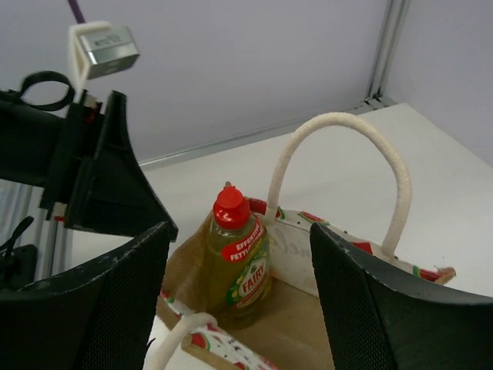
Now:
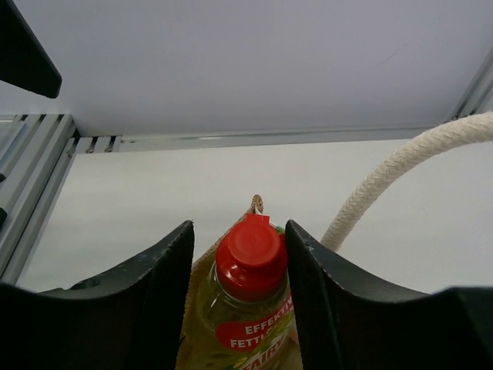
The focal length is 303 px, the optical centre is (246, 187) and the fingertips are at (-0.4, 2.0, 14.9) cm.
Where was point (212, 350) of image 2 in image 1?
[221, 267]
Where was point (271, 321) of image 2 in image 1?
[249, 240]
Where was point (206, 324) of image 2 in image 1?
[215, 252]
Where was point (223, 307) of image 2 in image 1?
[222, 238]
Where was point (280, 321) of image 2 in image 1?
[254, 241]
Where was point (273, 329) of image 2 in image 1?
[252, 247]
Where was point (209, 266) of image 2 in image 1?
[209, 224]
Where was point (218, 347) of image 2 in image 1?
[224, 263]
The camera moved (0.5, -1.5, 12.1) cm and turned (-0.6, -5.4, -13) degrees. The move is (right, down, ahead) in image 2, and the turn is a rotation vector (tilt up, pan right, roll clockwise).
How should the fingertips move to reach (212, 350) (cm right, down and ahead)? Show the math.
Same point in image 1: (221, 267)
Lens distortion: small
Without the rotation = (221, 267) rotated by (0.6, 5.4, 13) degrees = (233, 259)
Shift in y = 259 - 350 = -91 px
Pixels from centre = 259 - 187 = 72 px
Depth = (focal length × move down - pixels from centre × move ahead) / shift = (303 × (-1.5) - 72 × 12.1) / (-91) = (-454.5 - 871.2) / (-91) = -1325.7 / (-91) = 14.6 cm
Right of the camera = (x - centre x) × depth / focal length = (212 - 246) × 14.6 / 303 = -1.6 cm
Down from the camera = (y - centre y) × depth / focal length = (350 - 187) × 14.6 / 303 = 7.9 cm
Offset = (right, down, depth) - fingertips = (-1.6, 7.9, 14.6) - (-0.4, 2.0, 14.9) = (-1.2, 5.9, -0.3) cm
If I closed now, would that point be between the fingertips? no
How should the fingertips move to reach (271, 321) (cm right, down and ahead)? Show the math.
Same point in image 1: (249, 240)
Lens distortion: small
Without the rotation = (249, 240) rotated by (0.6, 5.4, 13) degrees = (266, 239)
Shift in y = 239 - 321 = -82 px
Pixels from centre = 239 - 187 = 52 px
Depth = (focal length × move down - pixels from centre × move ahead) / shift = (303 × (-1.5) - 52 × 12.1) / (-82) = (-454.5 - 629.2) / (-82) = -1083.7 / (-82) = 13.2 cm
Right of the camera = (x - centre x) × depth / focal length = (271 - 246) × 13.2 / 303 = 1.1 cm
Down from the camera = (y - centre y) × depth / focal length = (321 - 187) × 13.2 / 303 = 5.8 cm
Offset = (right, down, depth) - fingertips = (1.1, 5.8, 13.2) - (-0.4, 2.0, 14.9) = (1.5, 3.8, -1.7) cm
If I closed now, would that point be between the fingertips? maybe
